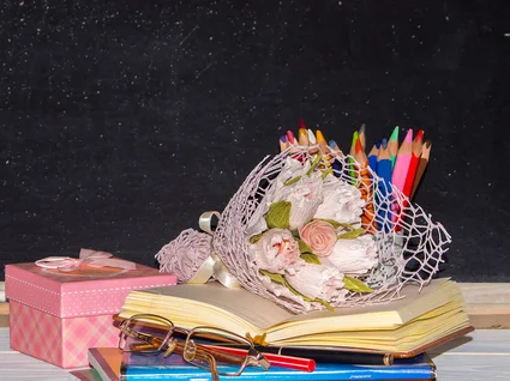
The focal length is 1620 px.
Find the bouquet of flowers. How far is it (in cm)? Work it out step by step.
Position in the image: (312, 236)
Endpoints: (156, 255), (447, 234)
Span in the image = sqrt((447 - 156)^2 + (255 - 234)^2) = 292 px
True span: about 20.1 cm
Depth = focal length * true span / span in the image = 1620 * 20.1 / 292 = 111.5 cm
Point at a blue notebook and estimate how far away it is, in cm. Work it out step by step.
Position in the image: (258, 375)
Endpoints: (90, 351), (433, 373)
Span in the image = sqrt((433 - 90)^2 + (373 - 351)^2) = 344 px
True span: about 21.8 cm
Depth = focal length * true span / span in the image = 1620 * 21.8 / 344 = 102.7 cm
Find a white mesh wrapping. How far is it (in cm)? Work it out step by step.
Position in the image: (393, 236)
Endpoints: (169, 243), (448, 243)
Span in the image = 448 - 169 = 279 px
True span: about 19.8 cm
Depth = focal length * true span / span in the image = 1620 * 19.8 / 279 = 115.0 cm
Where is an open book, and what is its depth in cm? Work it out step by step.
Position in the image: (316, 327)
Endpoints: (124, 308), (472, 327)
Span in the image = sqrt((472 - 124)^2 + (327 - 308)^2) = 349 px
True span: about 23.0 cm
Depth = focal length * true span / span in the image = 1620 * 23.0 / 349 = 106.8 cm
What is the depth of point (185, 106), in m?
1.37
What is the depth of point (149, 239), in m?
1.40
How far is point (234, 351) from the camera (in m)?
1.05
